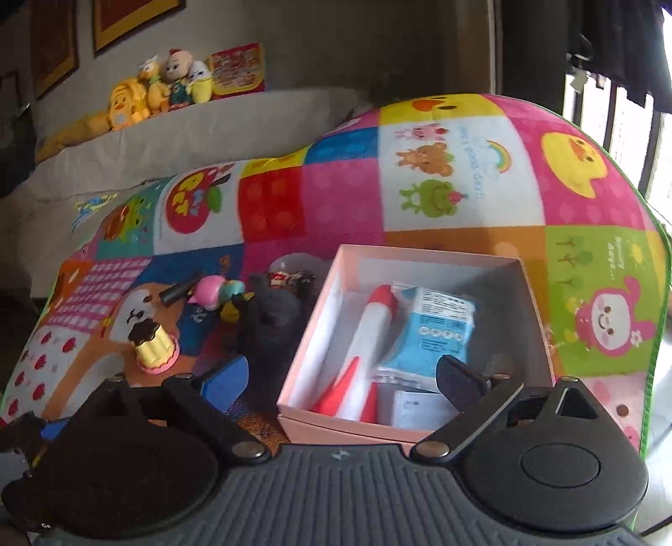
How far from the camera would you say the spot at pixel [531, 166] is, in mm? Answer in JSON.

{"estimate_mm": 329}

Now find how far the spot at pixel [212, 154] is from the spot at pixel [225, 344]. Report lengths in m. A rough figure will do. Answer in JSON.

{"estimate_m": 0.93}

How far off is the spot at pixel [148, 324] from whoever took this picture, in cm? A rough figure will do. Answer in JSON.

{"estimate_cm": 30}

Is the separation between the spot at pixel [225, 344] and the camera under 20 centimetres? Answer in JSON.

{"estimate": false}

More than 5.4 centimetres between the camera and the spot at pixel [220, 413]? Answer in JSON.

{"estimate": true}

